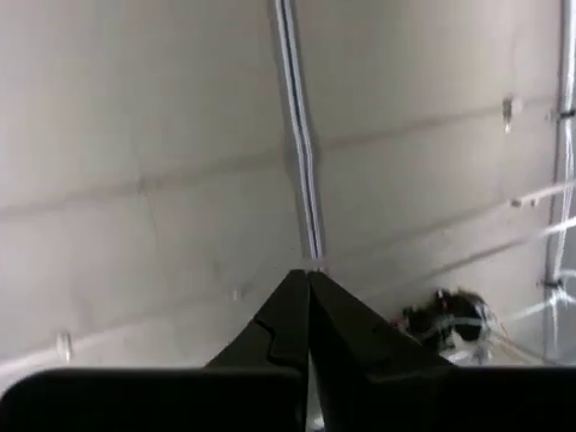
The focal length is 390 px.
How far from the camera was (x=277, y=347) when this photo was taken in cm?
6.3

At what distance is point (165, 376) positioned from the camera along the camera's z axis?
35 mm

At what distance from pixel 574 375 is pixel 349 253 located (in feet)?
1.219

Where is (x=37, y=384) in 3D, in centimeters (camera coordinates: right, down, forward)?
(-2.3, 1.5, 3.4)

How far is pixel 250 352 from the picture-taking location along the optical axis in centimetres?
6.2

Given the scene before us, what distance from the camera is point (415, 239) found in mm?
435

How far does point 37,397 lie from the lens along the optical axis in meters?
0.034

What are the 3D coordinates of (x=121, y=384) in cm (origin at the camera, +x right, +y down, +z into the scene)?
(-1.5, 1.5, 3.4)

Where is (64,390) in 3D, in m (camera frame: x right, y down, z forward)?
(-0.020, 0.016, 0.034)

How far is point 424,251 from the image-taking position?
443 mm

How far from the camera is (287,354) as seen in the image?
61 millimetres

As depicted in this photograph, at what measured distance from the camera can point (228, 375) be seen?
0.115ft

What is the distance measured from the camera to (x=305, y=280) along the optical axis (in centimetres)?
9.8
